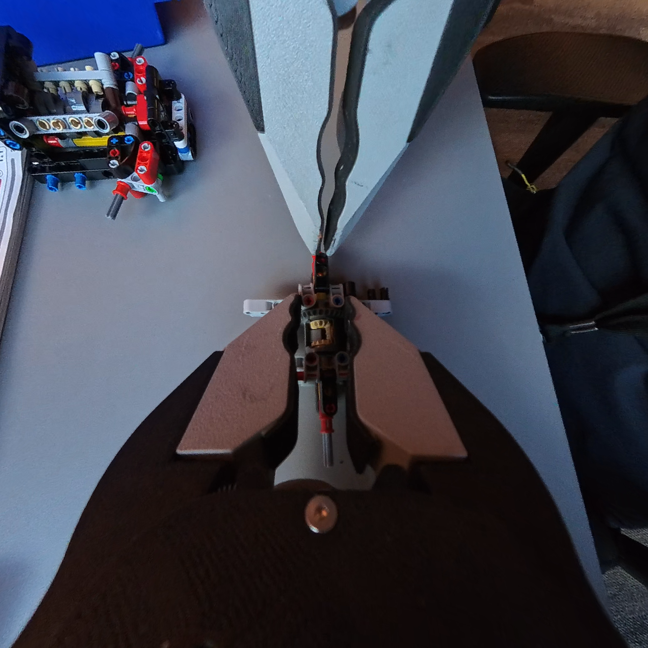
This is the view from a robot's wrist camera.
Input: distance from camera to pixel 196,237? Tell me briefly.
Output: 0.176 meters.
Input: distance from camera to pixel 69,481? Tell me briefly.
Output: 0.138 meters.
Input: distance from camera to pixel 528,74? Tell me briefly.
Output: 0.285 meters.
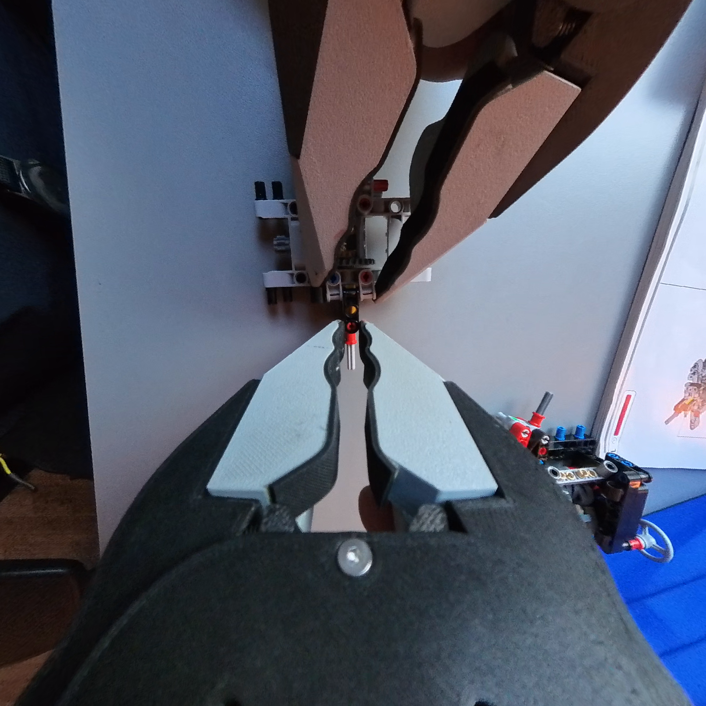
Input: distance from camera to pixel 653,18? Tell me briefly.
Output: 0.069 meters.
Input: distance from camera to pixel 276,262? Tell me briefly.
Output: 0.161 meters.
Input: distance from camera to pixel 299,196? Tell me briefly.
Output: 0.103 meters.
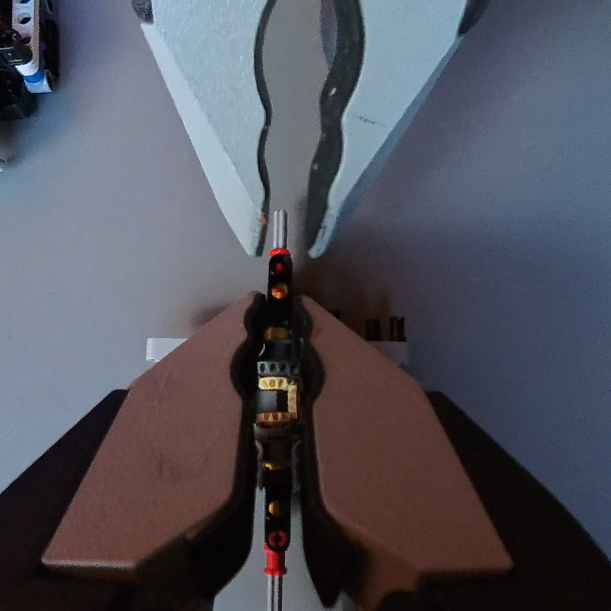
Input: distance from camera to pixel 369,509? Tell me briefly.
Output: 0.070 meters.
Input: distance from camera to pixel 40,322? Tell me briefly.
Output: 0.166 meters.
Input: distance from camera to pixel 551,300? Tell me briefly.
Output: 0.187 meters.
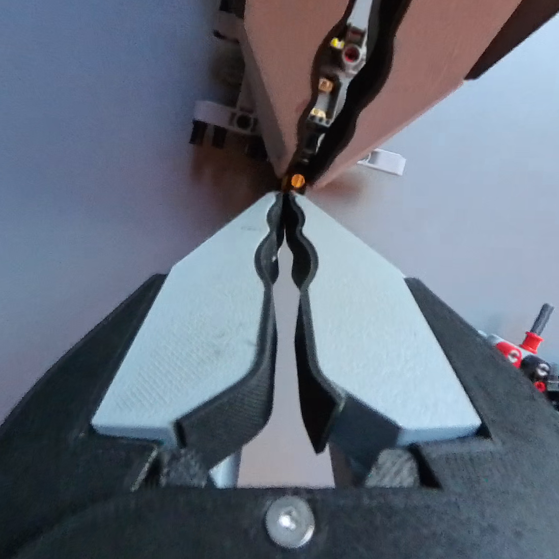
Input: distance from camera to pixel 165,347? Tell me briefly.
Output: 0.080 meters.
Input: distance from camera to pixel 474,59? Tell me briefly.
Output: 0.098 meters.
Input: distance from camera to pixel 383,124? Tell me briefly.
Output: 0.117 meters.
